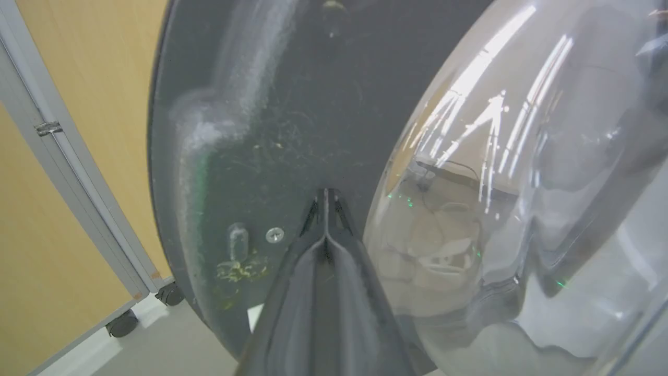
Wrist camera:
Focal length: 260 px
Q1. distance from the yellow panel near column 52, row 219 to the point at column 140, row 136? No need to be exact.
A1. 20 centimetres

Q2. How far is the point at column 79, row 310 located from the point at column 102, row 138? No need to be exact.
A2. 39 centimetres

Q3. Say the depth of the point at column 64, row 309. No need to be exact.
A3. 48 centimetres

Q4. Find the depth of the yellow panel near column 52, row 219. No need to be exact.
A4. 42 centimetres

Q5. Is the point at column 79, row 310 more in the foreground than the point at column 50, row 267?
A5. Nope

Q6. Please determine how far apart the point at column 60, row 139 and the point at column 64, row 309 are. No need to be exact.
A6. 36 centimetres

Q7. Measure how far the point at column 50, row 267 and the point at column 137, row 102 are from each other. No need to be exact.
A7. 35 centimetres

